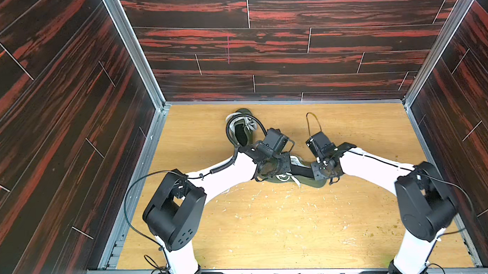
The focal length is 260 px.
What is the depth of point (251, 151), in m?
0.667
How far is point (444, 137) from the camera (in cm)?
100.4
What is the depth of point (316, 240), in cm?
84.3
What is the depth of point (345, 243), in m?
0.834
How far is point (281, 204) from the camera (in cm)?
90.9
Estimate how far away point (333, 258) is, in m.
0.806
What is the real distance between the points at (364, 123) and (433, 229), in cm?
70.7
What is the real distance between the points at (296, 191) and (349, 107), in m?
0.499
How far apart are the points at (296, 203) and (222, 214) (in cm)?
26.3
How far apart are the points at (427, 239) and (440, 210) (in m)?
0.060
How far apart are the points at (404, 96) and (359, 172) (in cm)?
79.4
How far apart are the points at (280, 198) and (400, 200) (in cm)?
49.1
